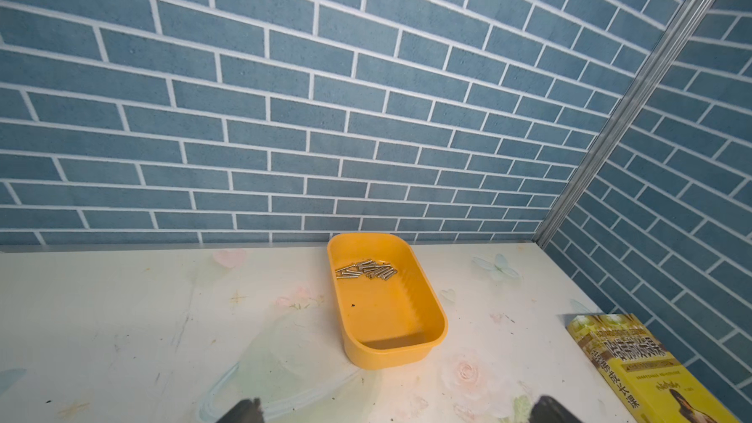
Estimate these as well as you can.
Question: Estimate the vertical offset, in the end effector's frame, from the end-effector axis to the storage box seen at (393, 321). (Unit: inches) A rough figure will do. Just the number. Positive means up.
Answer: -10

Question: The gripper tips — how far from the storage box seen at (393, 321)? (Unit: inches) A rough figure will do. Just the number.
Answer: 16

